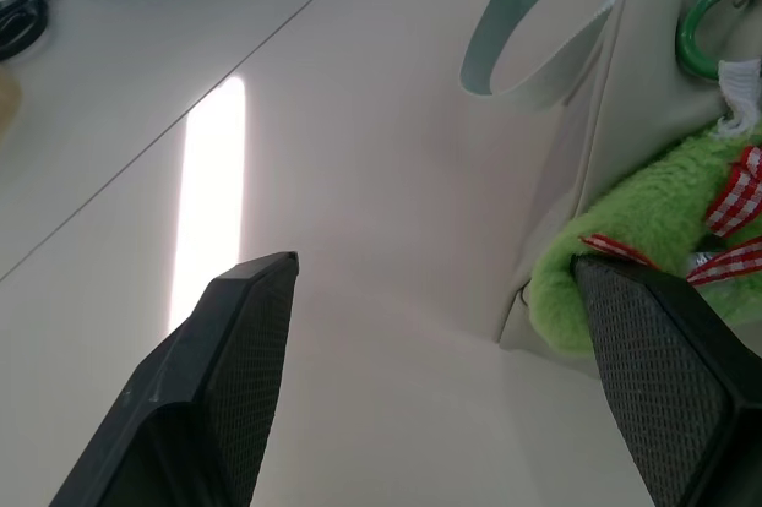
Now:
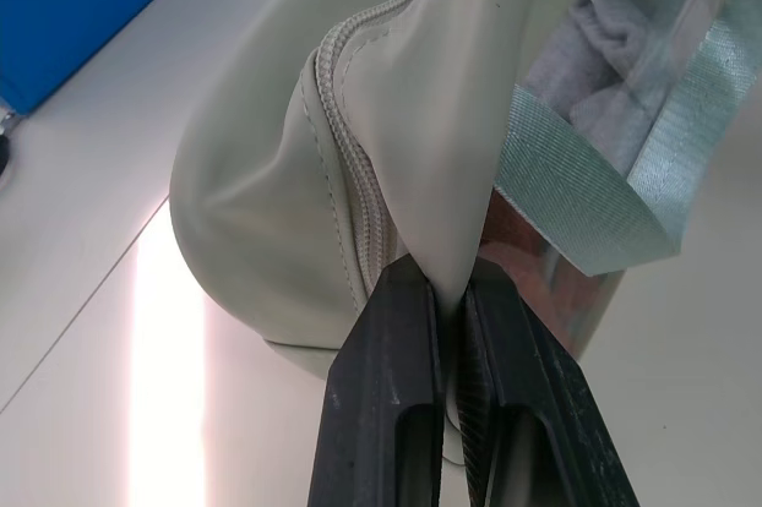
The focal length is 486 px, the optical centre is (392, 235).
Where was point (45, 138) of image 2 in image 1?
[88, 10]
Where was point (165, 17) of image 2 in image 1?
out of view
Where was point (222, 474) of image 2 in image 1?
hidden
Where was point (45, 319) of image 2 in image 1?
[89, 171]
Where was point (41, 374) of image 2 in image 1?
[84, 218]
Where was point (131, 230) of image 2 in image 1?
[182, 104]
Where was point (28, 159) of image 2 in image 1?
[69, 27]
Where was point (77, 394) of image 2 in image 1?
[123, 239]
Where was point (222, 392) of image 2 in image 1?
hidden
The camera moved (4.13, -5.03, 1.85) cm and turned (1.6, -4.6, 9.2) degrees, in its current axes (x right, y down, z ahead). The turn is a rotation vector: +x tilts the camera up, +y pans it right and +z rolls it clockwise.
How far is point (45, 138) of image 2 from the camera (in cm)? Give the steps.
Match in image 1: (88, 10)
Lens distortion: small
Without the rotation = (88, 10) rotated by (-1.6, 4.6, -9.2) degrees = (114, 82)
Parallax in x = 114 − 45 = 69 px
Pixels from centre = 114 − 392 = -278 px
Depth = (focal length × move right − pixels from centre × move ahead) / parallax = (486 × 4.13 − (-278) × 1.85) / 69 = (2007.18 − (-514.3)) / 69 = 2521.48 / 69 = 36.5 cm
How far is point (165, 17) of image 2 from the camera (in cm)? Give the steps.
Match in image 1: out of view, so can't triangulate
Estimated depth ≈ 40.9 cm
